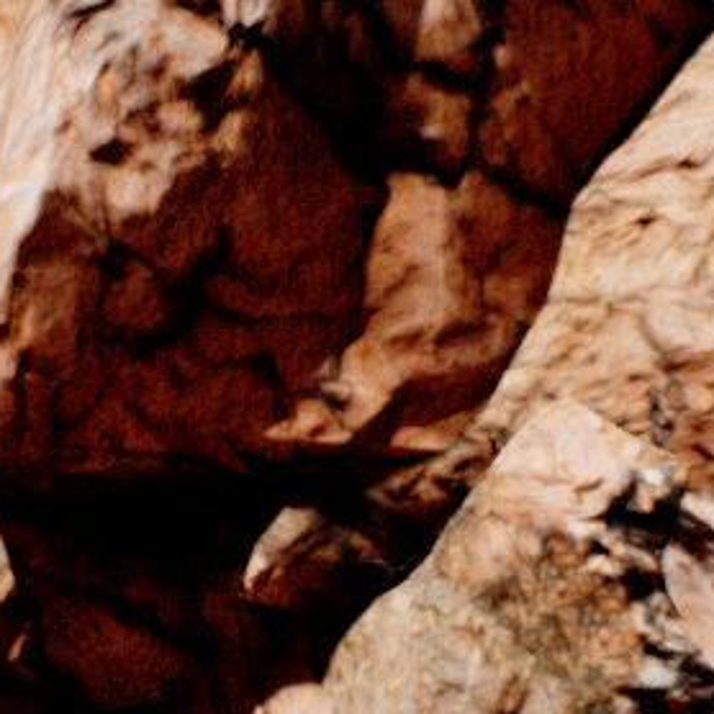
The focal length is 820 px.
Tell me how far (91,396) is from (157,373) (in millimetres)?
814

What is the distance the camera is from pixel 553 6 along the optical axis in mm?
9772

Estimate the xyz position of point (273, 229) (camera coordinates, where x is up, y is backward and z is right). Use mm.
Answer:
(1443, -9284, -1011)

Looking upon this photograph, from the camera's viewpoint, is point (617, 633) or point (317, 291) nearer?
point (617, 633)

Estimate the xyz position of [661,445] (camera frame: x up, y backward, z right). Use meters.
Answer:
(-0.83, -8.62, 2.73)

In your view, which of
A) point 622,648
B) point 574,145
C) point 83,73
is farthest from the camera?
point 574,145

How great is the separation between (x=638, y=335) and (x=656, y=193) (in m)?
1.52

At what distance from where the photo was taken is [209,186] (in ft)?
29.5

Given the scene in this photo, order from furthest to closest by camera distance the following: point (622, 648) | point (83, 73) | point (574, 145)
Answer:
point (574, 145)
point (83, 73)
point (622, 648)

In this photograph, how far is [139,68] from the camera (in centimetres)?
882

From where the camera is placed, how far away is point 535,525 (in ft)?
28.2

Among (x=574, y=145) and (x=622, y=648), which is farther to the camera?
(x=574, y=145)

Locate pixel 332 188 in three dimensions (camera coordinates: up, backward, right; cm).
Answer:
(191, -946, -36)

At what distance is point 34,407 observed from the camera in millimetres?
8416

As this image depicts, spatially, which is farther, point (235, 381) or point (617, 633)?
point (235, 381)

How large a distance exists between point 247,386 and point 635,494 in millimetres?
4068

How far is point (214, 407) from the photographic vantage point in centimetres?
953

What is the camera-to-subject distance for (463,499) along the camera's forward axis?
959 centimetres

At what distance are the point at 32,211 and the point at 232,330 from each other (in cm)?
262

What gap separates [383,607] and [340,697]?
115cm

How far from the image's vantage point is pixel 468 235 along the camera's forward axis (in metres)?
9.47

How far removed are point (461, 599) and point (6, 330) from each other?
5.53 m

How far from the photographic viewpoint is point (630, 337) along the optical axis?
896 centimetres
